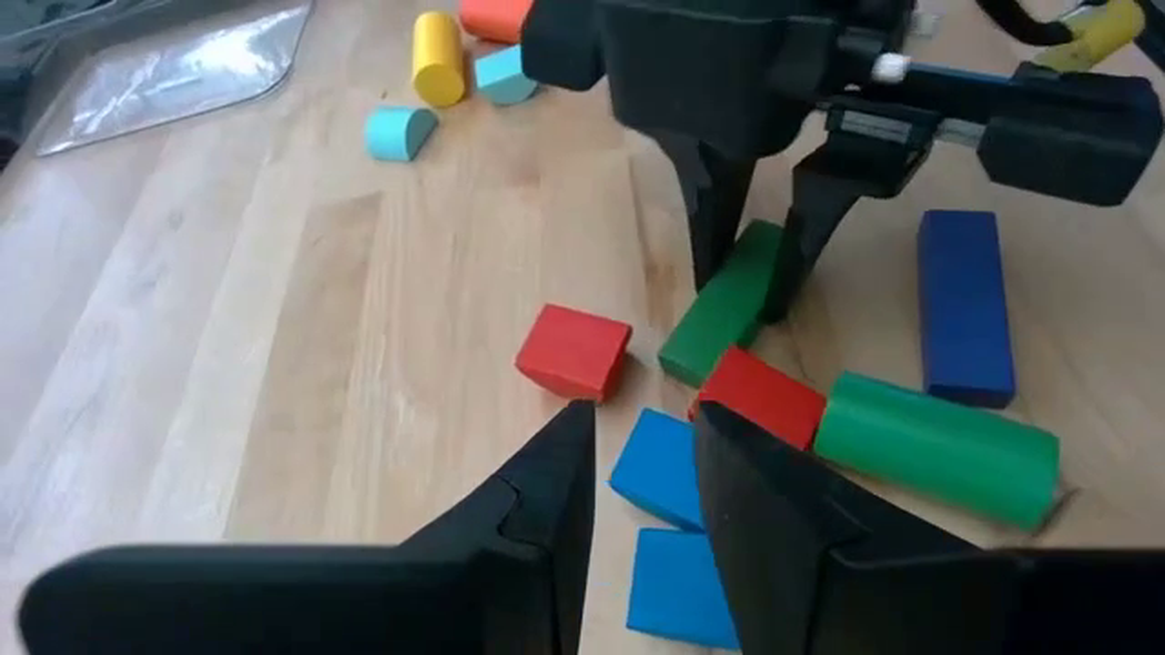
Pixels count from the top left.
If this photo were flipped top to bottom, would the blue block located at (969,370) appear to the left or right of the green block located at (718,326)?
Right
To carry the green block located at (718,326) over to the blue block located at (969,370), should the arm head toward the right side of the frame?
Yes
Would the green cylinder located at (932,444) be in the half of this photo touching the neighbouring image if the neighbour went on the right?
Yes
